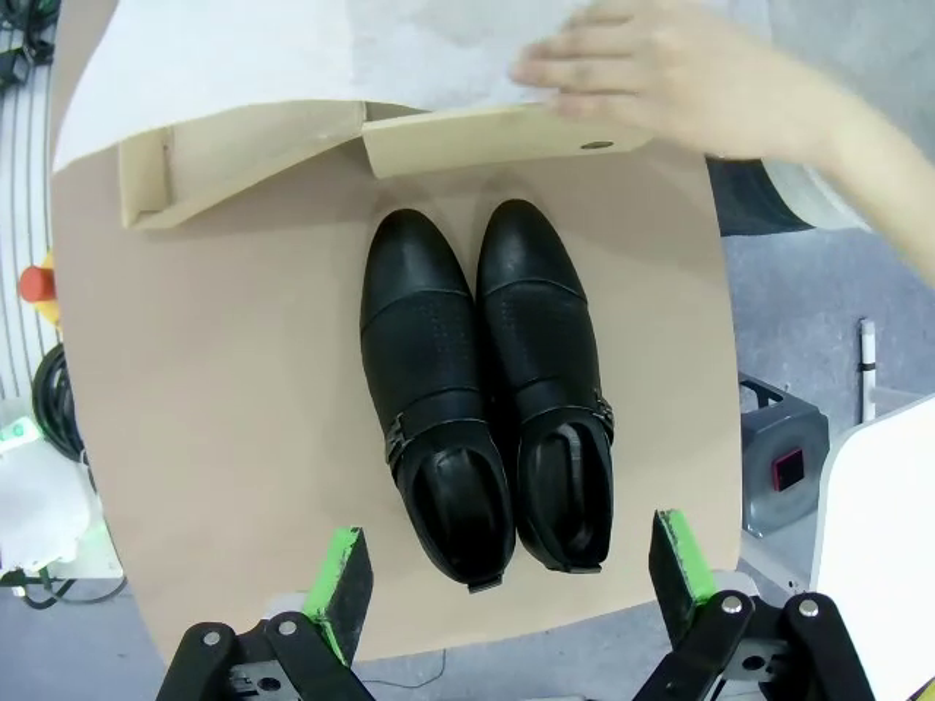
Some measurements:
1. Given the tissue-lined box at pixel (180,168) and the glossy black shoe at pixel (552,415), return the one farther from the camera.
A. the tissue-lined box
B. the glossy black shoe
A
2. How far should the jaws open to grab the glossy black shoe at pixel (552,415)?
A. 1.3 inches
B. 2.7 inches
B
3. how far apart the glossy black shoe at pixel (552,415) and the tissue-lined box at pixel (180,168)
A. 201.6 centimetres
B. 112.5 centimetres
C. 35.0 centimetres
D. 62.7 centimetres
C
